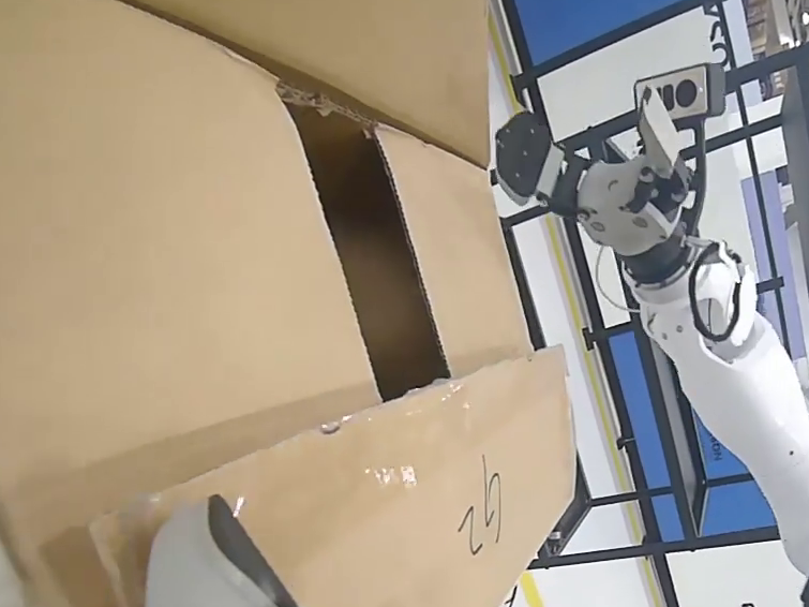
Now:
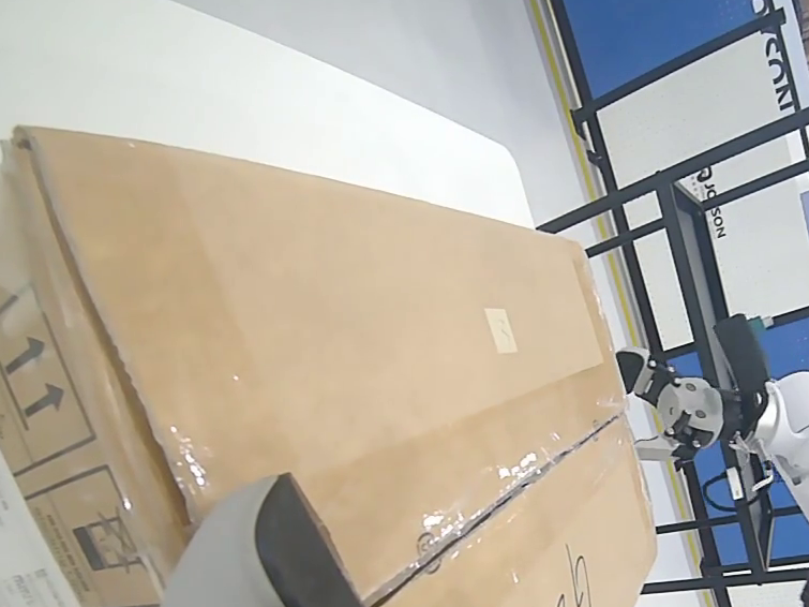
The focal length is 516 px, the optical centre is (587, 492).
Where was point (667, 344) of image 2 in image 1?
[609, 323]
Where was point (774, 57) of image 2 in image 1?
[718, 41]
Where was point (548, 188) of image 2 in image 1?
hidden
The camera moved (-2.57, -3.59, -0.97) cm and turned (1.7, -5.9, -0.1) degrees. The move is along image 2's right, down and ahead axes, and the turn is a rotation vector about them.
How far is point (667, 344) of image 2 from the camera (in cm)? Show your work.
Match in image 1: (609, 323)
Lens distortion: small
Corrected for the turn = (609, 323) rotated by (-1.7, 5.9, 0.1) degrees = (662, 338)
Disparity in y = 338 − 344 = -6 px, too small to triangulate
Depth by eye ≈ 313.6 cm
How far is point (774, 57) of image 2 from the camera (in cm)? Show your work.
Match in image 1: (718, 41)
Lens distortion: too large to triangulate
Depth by eye ≈ 241.5 cm
